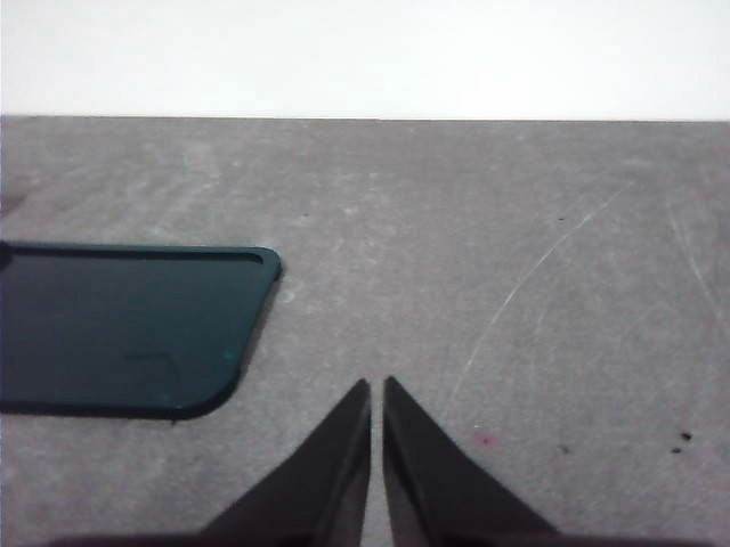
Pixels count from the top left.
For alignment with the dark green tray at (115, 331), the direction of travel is left.
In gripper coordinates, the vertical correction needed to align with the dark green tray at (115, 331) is 0.079 m down.
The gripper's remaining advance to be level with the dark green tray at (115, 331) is 0.184 m.
